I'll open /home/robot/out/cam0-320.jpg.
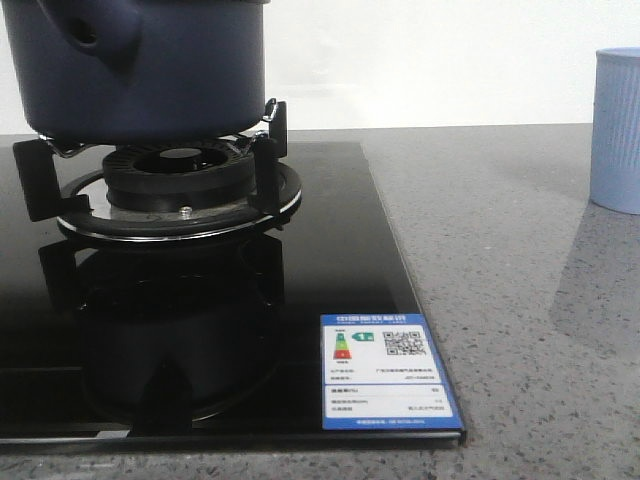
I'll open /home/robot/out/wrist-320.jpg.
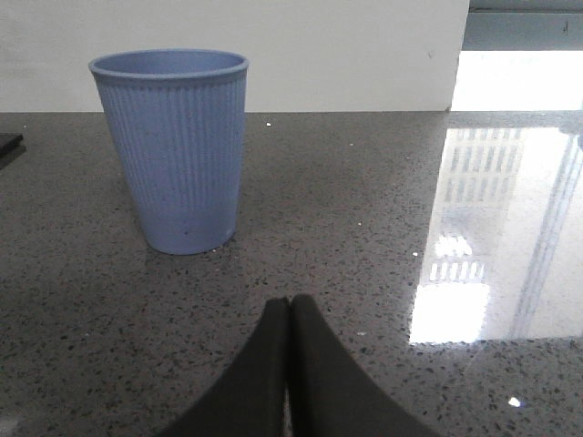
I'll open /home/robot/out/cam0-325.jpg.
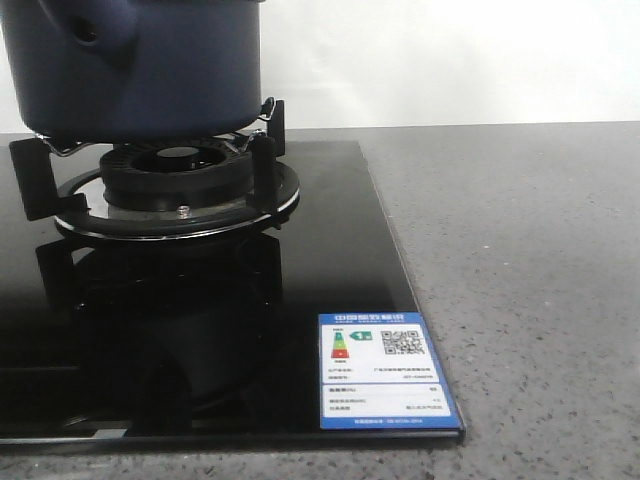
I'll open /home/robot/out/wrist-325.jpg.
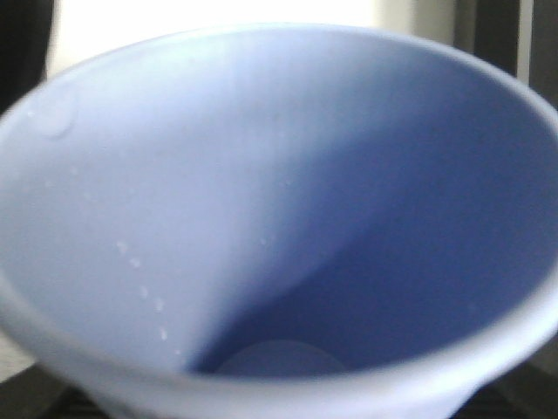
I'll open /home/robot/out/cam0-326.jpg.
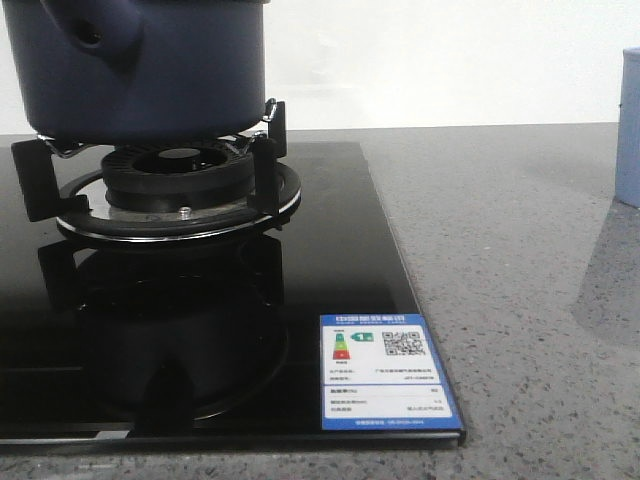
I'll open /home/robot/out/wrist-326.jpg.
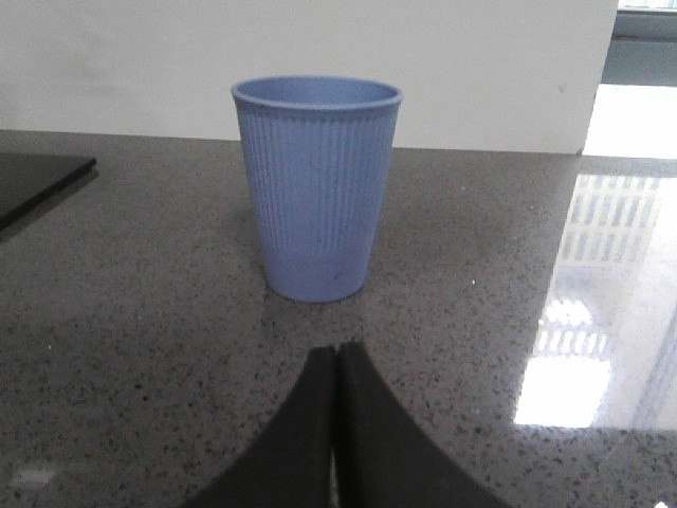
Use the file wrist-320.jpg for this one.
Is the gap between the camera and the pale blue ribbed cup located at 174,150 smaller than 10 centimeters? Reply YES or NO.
NO

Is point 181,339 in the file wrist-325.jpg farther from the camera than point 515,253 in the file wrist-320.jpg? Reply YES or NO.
NO

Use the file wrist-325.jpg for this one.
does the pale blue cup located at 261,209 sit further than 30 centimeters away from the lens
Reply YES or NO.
NO

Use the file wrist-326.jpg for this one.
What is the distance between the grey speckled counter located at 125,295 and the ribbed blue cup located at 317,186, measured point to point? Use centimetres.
12.3

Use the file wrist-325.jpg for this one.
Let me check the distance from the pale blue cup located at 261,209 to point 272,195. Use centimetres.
0.5

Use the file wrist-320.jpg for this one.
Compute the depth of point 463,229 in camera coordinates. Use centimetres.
30.1

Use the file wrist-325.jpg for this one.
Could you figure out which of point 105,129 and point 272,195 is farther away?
point 272,195

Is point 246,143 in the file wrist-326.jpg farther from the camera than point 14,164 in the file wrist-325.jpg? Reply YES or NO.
YES

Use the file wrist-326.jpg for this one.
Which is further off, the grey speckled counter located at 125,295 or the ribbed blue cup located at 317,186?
grey speckled counter

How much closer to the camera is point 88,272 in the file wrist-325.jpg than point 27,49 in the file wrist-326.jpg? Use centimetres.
43.4

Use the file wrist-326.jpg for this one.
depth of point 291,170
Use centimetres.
23.1

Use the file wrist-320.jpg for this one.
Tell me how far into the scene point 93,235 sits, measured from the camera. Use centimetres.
28.7

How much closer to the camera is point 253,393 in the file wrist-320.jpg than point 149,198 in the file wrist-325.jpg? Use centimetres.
3.4

